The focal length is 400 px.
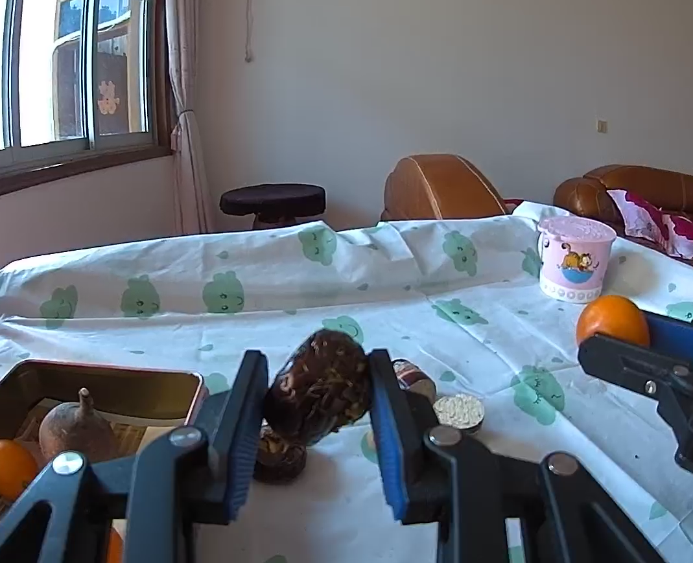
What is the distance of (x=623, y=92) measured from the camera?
216.7 cm

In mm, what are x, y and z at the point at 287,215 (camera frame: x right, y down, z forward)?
(-315, -353, 2086)

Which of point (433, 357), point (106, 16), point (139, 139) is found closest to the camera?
point (433, 357)

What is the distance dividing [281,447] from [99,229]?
1705 mm

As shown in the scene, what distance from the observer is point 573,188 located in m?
2.247

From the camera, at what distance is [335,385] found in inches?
4.06

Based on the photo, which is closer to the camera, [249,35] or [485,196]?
[485,196]

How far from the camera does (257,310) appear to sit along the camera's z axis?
0.404 metres

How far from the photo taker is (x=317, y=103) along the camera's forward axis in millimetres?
2336

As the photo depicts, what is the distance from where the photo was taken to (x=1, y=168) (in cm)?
94.1

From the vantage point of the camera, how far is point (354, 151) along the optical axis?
2439mm

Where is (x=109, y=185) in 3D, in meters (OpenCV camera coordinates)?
(-1.089, -0.435, 1.553)

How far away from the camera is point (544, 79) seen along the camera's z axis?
2199 mm

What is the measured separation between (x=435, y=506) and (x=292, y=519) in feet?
0.463

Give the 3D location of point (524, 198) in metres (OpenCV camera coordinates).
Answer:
(1.237, -0.556, 2.508)

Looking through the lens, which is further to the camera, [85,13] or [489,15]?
[489,15]

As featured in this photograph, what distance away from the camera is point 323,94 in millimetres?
2314

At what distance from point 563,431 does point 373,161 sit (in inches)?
94.45

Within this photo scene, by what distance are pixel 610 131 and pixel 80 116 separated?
3329 millimetres

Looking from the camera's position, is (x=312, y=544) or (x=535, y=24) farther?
(x=535, y=24)

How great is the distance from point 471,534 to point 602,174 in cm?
285.9

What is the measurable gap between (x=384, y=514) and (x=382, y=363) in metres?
0.121

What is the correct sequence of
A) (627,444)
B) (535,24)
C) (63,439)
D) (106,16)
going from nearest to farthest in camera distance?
(63,439)
(627,444)
(106,16)
(535,24)
